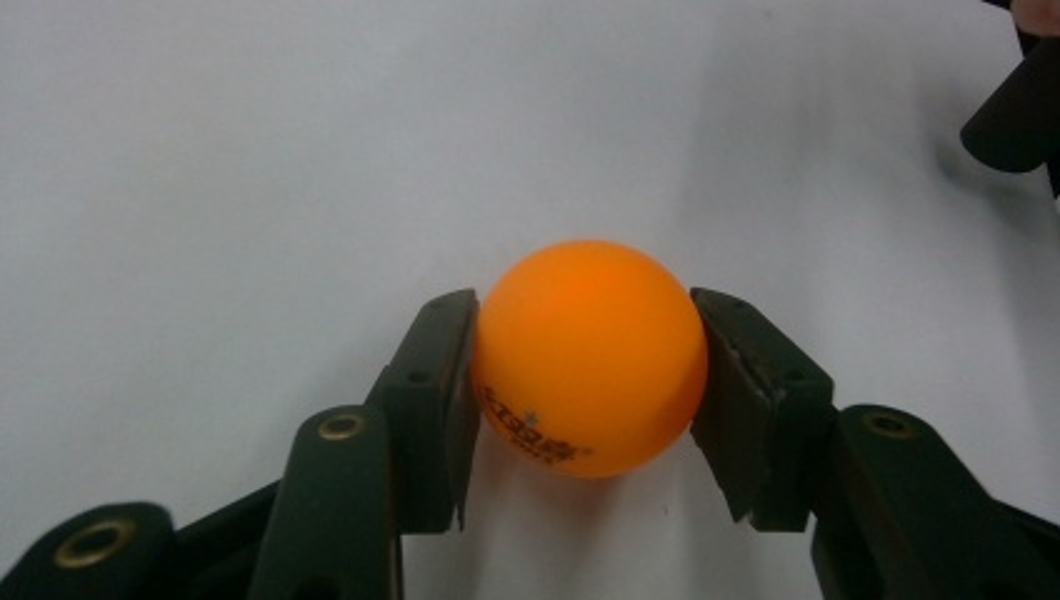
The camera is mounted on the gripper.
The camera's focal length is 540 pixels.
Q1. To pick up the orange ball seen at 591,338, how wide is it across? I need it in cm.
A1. Around 3.2 cm.

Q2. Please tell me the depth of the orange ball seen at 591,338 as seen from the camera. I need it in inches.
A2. Around 2.6 in.

